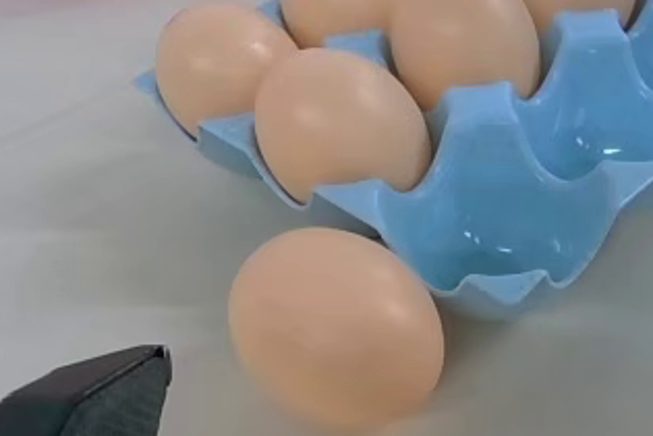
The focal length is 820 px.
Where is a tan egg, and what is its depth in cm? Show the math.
Pixel: (334, 324)
Endpoints: (236, 278), (438, 380)
Size in pixels = √((438 - 236)² + (380 - 278)²) = 226 px
Physical size ≈ 4.7 cm
Depth = focal length × physical size / size in pixels = 820 × 4.7 / 226 = 17.1 cm
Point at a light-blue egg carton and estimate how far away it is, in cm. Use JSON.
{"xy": [523, 194], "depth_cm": 20.6}
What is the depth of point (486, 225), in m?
0.206
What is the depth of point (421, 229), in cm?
20.1
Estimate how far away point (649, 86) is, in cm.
24.2
